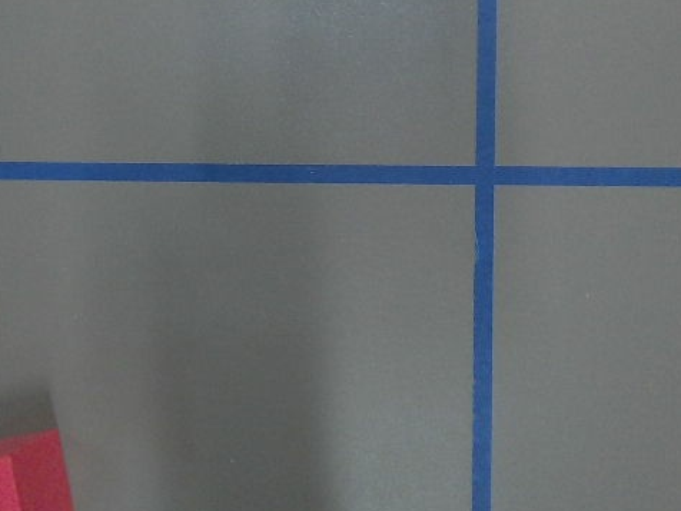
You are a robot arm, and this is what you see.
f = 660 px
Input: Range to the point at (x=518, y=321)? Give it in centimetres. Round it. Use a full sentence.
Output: The distance from the camera to the point at (x=518, y=321) is 36 cm.
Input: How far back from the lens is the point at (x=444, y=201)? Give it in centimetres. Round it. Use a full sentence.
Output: From where the picture was taken, the point at (x=444, y=201) is about 36 cm away.
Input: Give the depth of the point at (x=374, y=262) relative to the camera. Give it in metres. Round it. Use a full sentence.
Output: Seen from the camera, the point at (x=374, y=262) lies at a depth of 0.36 m.
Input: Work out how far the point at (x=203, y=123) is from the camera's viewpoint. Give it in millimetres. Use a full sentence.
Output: Looking through the camera, the point at (x=203, y=123) is about 358 mm away.
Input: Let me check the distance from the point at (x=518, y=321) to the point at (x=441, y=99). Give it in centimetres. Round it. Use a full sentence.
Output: Between the point at (x=518, y=321) and the point at (x=441, y=99), the distance is 13 cm.
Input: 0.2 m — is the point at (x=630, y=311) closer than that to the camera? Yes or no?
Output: No.
